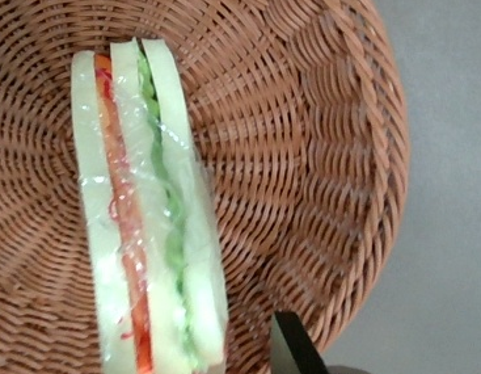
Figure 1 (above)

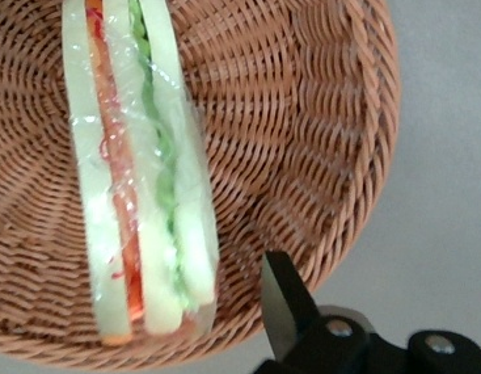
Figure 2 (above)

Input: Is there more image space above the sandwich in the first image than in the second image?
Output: Yes.
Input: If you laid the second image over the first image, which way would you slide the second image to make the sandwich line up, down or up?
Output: Down.
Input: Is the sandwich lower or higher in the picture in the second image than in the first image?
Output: Higher.
